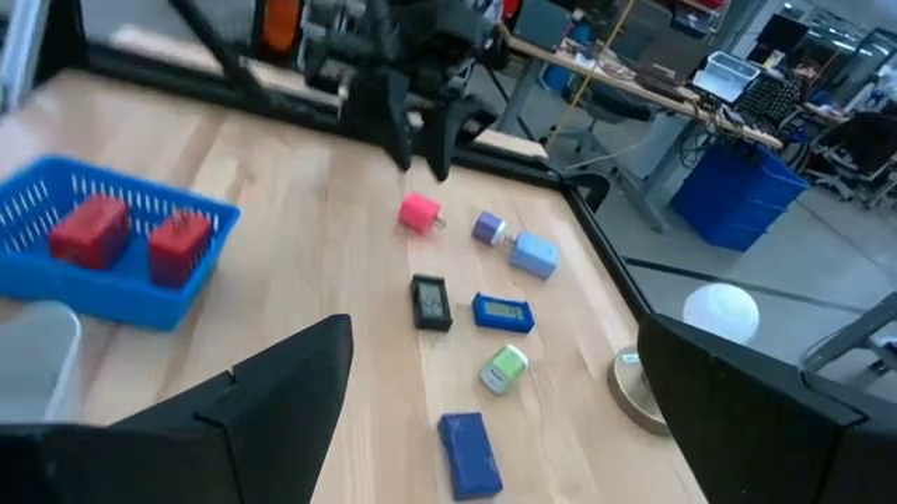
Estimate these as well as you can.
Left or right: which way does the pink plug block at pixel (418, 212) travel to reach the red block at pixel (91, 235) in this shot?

left

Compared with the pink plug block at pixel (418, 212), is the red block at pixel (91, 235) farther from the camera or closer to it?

closer

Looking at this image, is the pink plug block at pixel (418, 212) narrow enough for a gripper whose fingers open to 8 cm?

yep

